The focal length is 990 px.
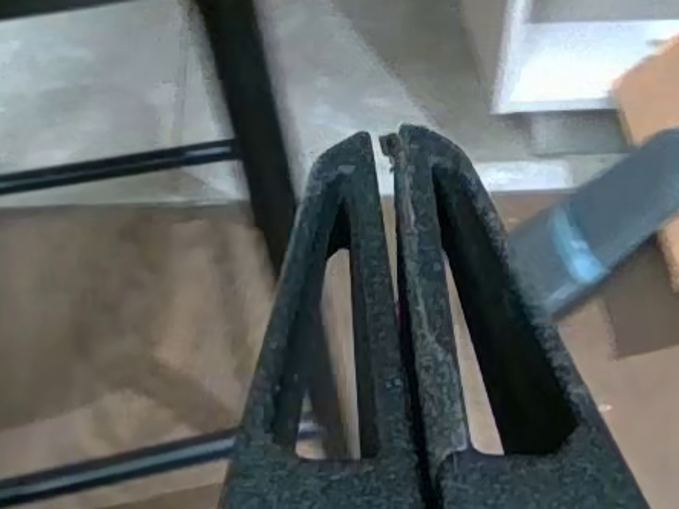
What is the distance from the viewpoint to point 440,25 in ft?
4.298

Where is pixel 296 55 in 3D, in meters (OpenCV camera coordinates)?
(-0.056, -0.256, 1.261)

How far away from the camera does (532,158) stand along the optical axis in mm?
1130

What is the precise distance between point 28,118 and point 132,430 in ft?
1.555

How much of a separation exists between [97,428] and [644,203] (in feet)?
1.687

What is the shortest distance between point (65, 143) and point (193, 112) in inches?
6.11

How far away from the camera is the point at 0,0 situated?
1.348 feet

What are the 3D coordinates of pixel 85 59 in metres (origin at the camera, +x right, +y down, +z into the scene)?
(-0.329, -0.252, 1.255)

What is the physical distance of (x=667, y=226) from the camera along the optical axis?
84.7 centimetres

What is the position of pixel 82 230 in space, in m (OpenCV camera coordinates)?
(-0.272, -0.025, 1.038)

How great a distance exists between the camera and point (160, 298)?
0.974 meters

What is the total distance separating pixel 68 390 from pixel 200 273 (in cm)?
17.6

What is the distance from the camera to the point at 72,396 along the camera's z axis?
2.946ft

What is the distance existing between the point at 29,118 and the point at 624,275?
0.703m

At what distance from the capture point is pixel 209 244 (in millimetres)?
1022

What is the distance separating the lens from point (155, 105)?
3.907 feet

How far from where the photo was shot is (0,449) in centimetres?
86.0
